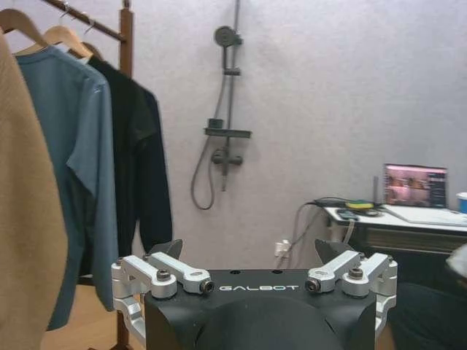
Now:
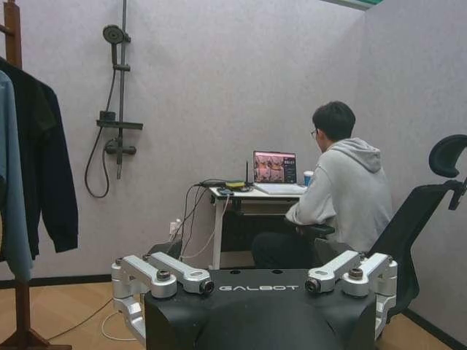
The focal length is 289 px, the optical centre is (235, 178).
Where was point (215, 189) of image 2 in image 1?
[333, 210]
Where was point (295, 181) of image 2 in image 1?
[445, 205]
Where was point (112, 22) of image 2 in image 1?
[223, 23]
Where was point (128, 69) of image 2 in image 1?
[238, 73]
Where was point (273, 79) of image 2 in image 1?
[415, 71]
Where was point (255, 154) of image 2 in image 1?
[388, 167]
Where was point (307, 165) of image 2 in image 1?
[462, 185]
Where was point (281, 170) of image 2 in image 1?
[424, 190]
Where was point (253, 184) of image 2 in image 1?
[384, 207]
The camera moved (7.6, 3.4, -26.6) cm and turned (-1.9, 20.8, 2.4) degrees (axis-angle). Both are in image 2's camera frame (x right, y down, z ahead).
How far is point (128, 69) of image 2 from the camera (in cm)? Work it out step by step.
Same point in image 1: (238, 73)
Lens distortion: small
Without the rotation = (238, 73) rotated by (1.9, -20.8, -2.4) degrees = (123, 57)
Shift in y = 57 - 69 = -12 px
Pixels from centre = 57 - 178 = -121 px
Depth = (focal length × move down - pixels from centre × move ahead) / shift = (289 × 3.4 - (-121) × (-26.6)) / (-12) = (982.6 - 3218.6) / (-12) = -2236 / (-12) = 186.3 cm
